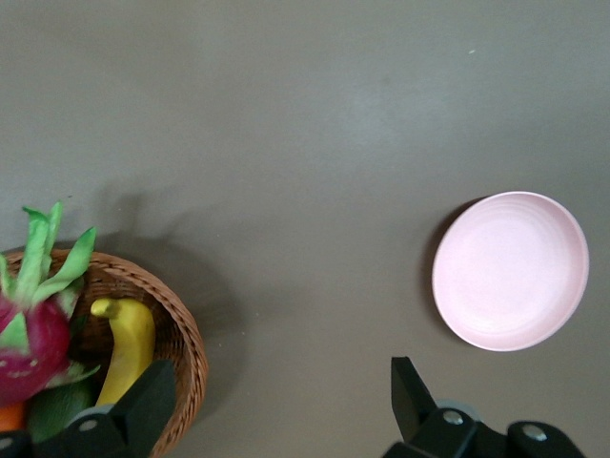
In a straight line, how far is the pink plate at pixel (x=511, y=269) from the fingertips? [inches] Distance is 15.5 in.
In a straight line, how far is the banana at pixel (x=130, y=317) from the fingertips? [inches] Distance is 10.2 in.
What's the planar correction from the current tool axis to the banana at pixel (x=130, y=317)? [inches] Go 6.4 in left and 1.9 in down.
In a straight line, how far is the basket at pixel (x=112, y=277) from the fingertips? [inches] Distance is 11.4 in.
